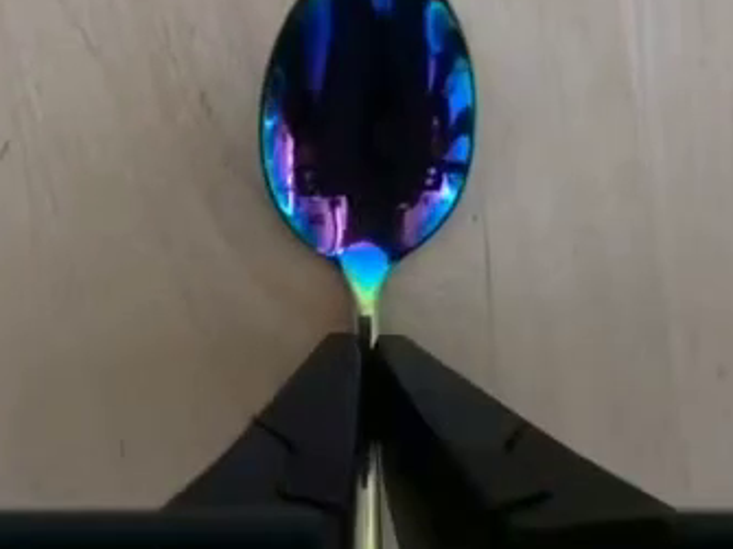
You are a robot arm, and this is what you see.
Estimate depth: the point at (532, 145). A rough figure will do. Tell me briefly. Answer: About 3 in.
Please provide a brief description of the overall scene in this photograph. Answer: A shiny, iridescent spoon in shades of blue, purple and green is seen against a pale, wood-like surface. The two dark fingers of a gripper extend from the bottom of the view and meet around its handle.
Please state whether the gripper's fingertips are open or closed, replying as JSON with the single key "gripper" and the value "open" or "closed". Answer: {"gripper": "closed"}
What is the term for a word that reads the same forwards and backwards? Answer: A palindrome
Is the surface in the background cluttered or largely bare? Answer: Largely bare
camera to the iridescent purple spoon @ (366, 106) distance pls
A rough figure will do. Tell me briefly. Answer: About 3 in.
